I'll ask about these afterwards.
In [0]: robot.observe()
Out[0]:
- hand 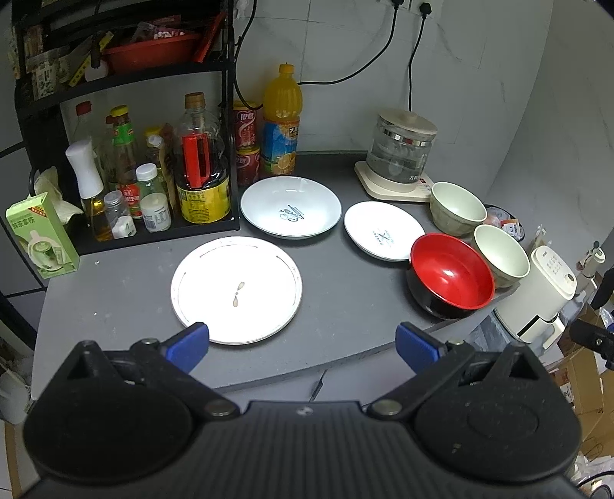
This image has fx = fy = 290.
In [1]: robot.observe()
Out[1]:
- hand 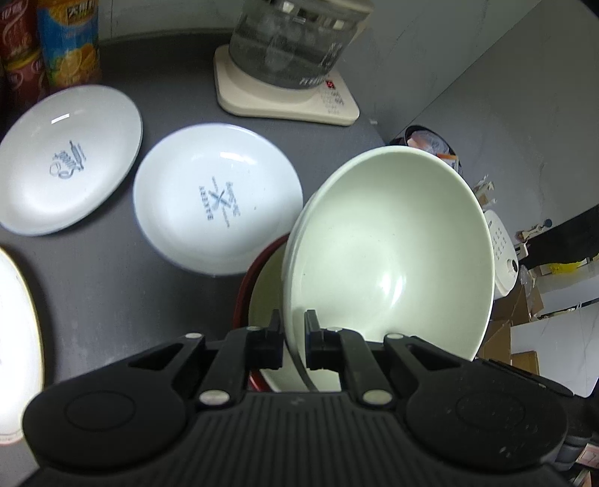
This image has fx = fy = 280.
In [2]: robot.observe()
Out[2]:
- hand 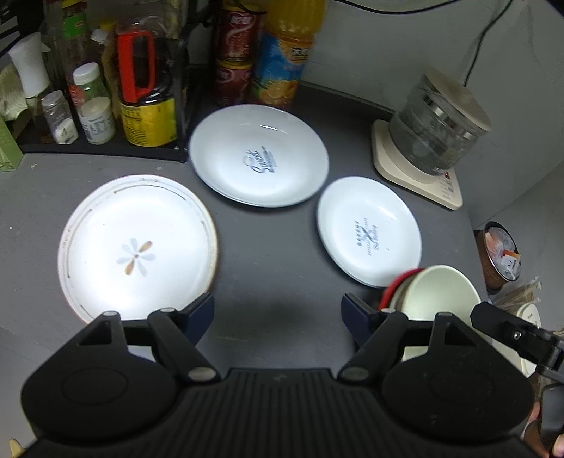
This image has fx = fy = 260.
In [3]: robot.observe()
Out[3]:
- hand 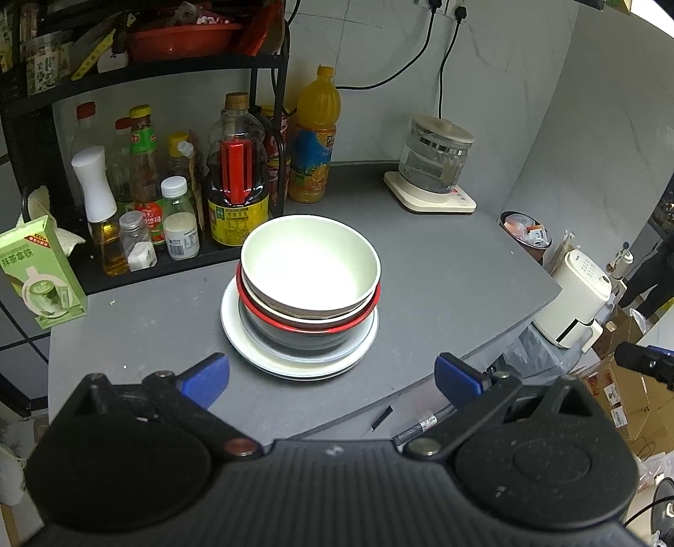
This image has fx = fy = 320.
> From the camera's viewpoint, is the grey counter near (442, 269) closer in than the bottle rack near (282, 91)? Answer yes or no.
no
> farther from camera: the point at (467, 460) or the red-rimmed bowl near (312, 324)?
the red-rimmed bowl near (312, 324)
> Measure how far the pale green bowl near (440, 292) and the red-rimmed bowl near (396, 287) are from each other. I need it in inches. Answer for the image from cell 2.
3.0 inches
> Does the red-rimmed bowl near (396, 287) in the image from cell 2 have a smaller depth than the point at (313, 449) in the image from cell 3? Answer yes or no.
no
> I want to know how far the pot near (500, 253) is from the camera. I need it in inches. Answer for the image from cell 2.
25.1 inches
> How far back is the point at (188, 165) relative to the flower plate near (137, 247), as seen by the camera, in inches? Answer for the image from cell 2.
2.9 inches
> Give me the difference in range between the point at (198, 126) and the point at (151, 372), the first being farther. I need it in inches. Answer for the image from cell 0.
12.6 inches
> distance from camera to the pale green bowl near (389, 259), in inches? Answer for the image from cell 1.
7.5 inches
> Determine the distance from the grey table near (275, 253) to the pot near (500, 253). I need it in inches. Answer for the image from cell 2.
31.3 inches
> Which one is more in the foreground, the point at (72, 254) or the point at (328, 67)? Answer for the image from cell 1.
the point at (72, 254)
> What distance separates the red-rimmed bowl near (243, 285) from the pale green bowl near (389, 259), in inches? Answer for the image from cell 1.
4.1 inches
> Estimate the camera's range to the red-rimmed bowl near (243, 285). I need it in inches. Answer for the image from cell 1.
7.5 inches
